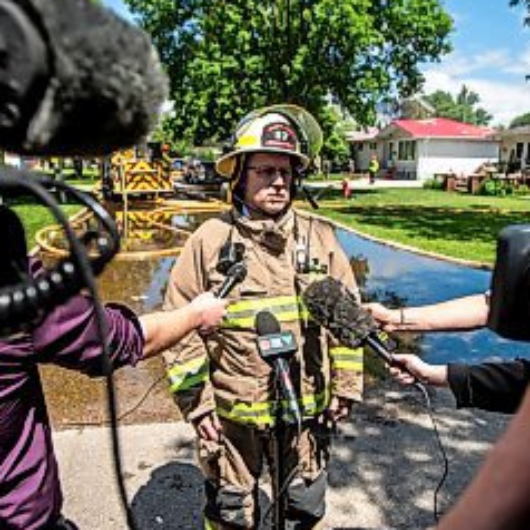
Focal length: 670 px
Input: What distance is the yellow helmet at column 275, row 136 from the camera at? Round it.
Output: I'd say 1.62 meters.
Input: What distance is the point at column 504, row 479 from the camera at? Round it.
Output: I'd say 0.53 meters.
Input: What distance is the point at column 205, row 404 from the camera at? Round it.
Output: I'd say 1.60 meters.
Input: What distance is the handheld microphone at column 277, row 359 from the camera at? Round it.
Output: I'd say 1.33 meters.
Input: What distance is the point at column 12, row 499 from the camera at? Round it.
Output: I'd say 1.01 meters.
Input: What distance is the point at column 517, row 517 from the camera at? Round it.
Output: I'd say 0.52 meters.
